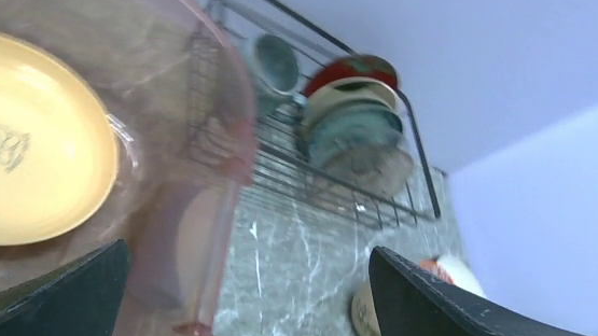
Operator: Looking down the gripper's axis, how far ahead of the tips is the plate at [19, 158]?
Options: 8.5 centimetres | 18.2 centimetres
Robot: 18.2 centimetres
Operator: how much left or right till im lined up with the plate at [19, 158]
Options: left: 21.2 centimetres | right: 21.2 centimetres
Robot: left: 21.2 centimetres
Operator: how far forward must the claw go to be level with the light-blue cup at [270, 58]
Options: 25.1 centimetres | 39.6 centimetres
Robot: 39.6 centimetres
